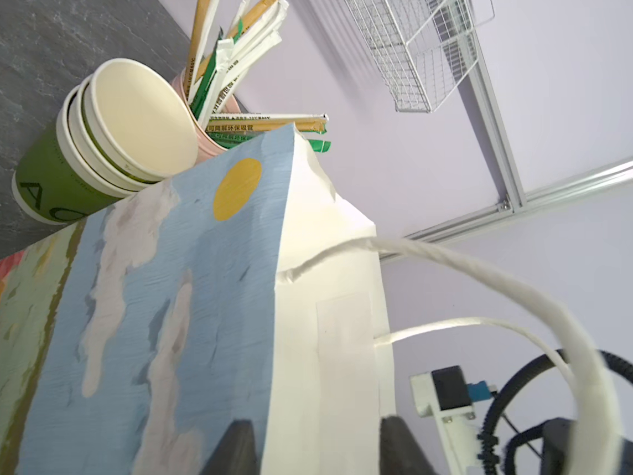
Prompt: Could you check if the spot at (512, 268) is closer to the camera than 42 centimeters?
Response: nope

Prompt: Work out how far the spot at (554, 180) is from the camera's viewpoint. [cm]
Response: 83.6 centimeters

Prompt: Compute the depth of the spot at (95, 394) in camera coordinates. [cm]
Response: 13.7 centimeters

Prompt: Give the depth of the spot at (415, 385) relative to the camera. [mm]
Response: 332 millimeters

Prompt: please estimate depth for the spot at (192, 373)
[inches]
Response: 4.4 inches

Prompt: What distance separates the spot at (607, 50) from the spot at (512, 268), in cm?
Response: 41.9 centimeters

